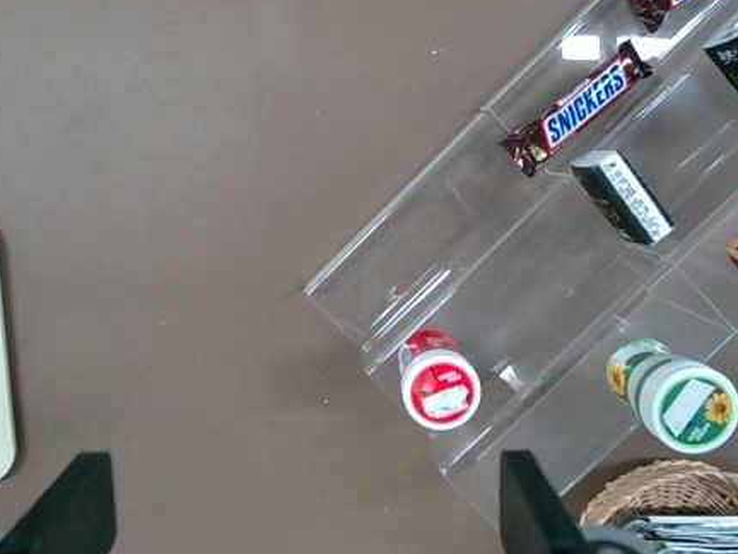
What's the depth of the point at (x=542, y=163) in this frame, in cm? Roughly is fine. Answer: It's roughly 57 centimetres from the lens.
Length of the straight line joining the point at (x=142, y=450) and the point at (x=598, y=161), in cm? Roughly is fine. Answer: roughly 48 centimetres
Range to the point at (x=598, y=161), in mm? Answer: 465 millimetres or so.
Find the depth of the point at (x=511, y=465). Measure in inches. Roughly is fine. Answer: The point at (x=511, y=465) sits about 5 inches away.
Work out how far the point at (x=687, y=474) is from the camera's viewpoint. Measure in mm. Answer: That's 631 millimetres.
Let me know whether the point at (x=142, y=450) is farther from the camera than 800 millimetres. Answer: No
